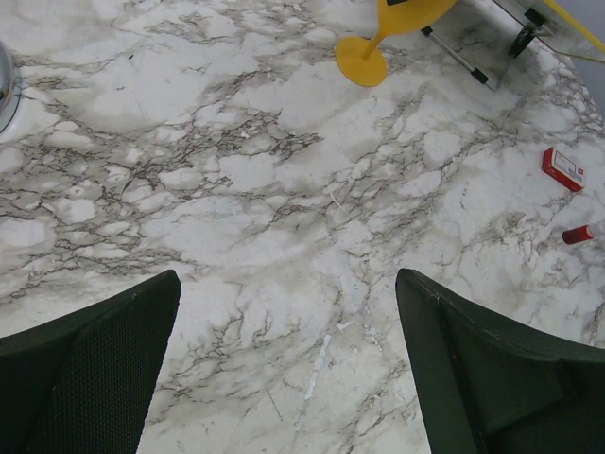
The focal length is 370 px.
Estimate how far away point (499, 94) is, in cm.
56.3
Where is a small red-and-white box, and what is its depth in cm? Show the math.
Location: (558, 165)
Edge pixels: (544, 156), (584, 185)
Apparent size = sqrt((584 - 544)^2 + (185 - 156)^2) = 49 px
Physical size ≈ 7.5 cm
Depth = focal length * physical size / apparent size = 370 * 7.5 / 49 = 56.6 cm
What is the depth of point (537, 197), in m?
0.529
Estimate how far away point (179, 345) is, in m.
0.317
